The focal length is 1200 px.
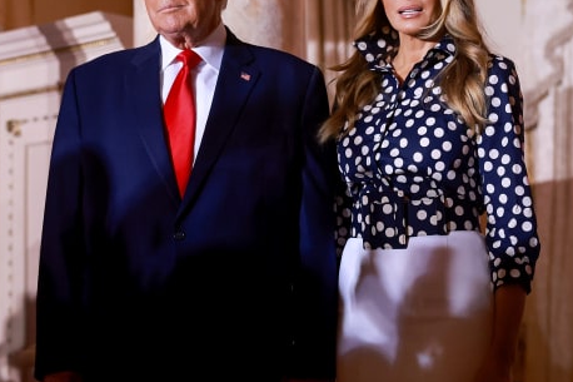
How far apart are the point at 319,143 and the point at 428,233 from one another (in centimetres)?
34

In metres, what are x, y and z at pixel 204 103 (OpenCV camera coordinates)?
(-0.19, -0.20, 2.74)

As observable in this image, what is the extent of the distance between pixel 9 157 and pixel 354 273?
2835 millimetres

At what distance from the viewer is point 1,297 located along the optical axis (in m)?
5.13

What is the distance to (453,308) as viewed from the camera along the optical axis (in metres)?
2.51

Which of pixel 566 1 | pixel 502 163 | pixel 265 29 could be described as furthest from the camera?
pixel 566 1

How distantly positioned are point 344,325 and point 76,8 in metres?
6.59

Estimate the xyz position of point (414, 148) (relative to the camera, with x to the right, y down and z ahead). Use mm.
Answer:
(276, -92, 2605)

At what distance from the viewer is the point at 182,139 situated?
2681mm

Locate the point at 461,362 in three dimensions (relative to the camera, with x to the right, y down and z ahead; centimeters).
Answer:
(36, 35, 250)

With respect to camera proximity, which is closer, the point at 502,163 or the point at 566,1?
the point at 502,163

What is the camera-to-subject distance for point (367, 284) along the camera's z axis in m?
2.58

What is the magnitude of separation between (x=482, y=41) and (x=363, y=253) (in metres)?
0.53

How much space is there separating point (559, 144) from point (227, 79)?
470cm

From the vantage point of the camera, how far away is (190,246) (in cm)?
260

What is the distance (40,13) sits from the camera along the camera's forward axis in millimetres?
8407

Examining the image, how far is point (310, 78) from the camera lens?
2.80 meters

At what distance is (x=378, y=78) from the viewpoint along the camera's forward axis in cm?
278

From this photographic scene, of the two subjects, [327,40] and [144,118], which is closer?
[144,118]

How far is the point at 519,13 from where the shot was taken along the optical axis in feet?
24.4

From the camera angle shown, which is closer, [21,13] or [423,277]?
[423,277]

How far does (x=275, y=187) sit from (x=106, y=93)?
46cm

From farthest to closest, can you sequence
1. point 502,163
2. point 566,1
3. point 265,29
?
point 566,1
point 265,29
point 502,163
